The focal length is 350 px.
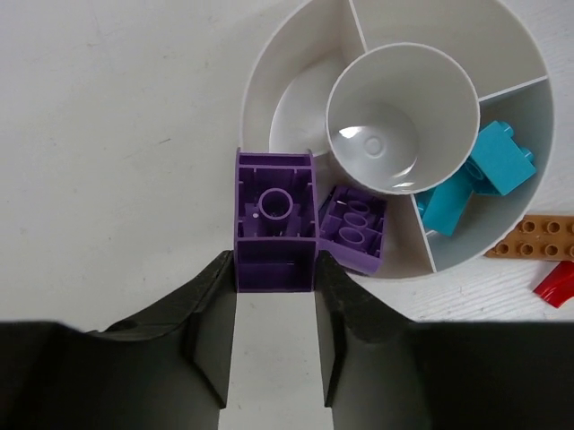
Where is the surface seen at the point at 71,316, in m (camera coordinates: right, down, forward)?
(-0.189, 0.083, 0.300)

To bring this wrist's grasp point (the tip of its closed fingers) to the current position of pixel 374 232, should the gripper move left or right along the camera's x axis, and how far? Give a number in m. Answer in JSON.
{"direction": "right", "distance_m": 0.048}

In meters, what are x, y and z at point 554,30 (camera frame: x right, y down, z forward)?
(0.182, -0.131, 0.239)

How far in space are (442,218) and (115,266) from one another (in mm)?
253

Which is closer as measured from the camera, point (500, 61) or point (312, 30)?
point (500, 61)

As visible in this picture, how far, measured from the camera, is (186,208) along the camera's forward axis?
280 millimetres

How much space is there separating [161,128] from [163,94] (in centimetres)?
2.7

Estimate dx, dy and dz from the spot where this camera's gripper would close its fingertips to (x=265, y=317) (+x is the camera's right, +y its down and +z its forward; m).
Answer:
(-0.014, 0.062, 0.130)

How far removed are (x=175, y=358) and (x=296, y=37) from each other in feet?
0.577

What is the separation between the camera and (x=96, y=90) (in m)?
0.281

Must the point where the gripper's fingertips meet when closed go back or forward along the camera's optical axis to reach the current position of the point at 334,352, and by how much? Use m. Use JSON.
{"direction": "back", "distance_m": 0.068}

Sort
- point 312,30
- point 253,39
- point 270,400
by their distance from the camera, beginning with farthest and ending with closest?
point 270,400 → point 253,39 → point 312,30

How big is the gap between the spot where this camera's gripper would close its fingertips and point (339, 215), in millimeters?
53

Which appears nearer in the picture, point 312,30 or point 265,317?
point 312,30

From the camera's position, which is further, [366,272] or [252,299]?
[252,299]

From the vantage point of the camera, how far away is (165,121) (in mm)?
276

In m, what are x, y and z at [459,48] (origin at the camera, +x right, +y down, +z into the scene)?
(0.086, -0.086, 0.175)

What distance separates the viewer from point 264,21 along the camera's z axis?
260 mm

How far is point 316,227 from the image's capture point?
137 millimetres

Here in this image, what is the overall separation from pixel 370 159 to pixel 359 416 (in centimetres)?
19.5

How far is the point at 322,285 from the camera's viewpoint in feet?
0.358

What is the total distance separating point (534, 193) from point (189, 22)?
25.9 cm

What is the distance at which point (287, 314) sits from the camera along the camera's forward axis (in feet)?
0.910

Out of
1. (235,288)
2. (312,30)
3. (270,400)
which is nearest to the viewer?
(235,288)

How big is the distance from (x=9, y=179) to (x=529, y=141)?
37.8 centimetres

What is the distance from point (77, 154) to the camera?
0.287 metres

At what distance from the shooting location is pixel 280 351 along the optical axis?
0.920 feet
